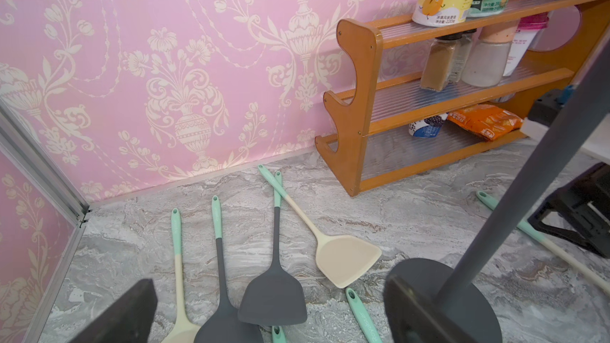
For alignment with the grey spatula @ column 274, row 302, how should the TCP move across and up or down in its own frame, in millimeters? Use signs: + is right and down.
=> [+5, +248]
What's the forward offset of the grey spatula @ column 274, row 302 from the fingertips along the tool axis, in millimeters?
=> 155
